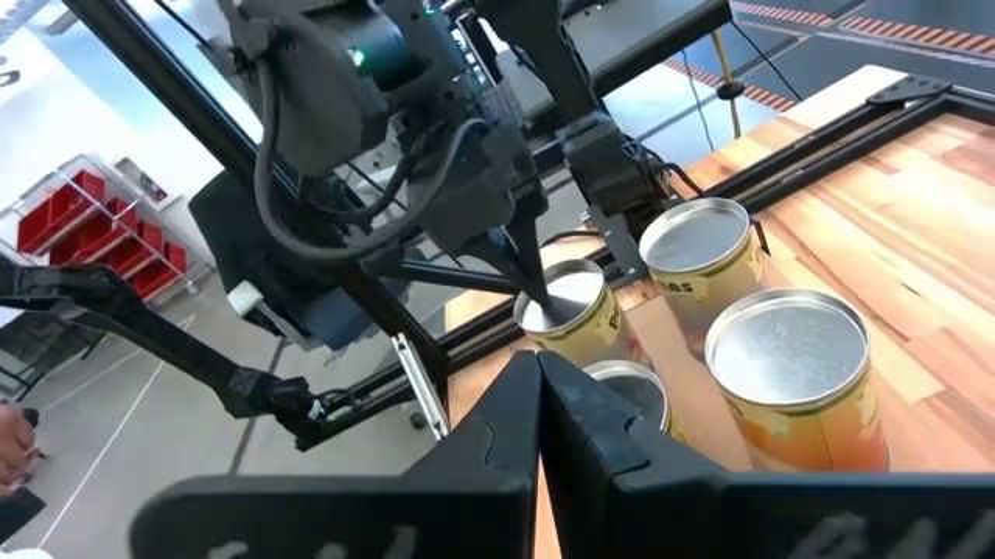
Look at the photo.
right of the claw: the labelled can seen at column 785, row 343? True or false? true
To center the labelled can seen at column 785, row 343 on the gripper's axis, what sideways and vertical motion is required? 5.0 inches right, 2.1 inches down
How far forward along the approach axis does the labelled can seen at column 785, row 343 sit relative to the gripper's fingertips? 4.5 inches
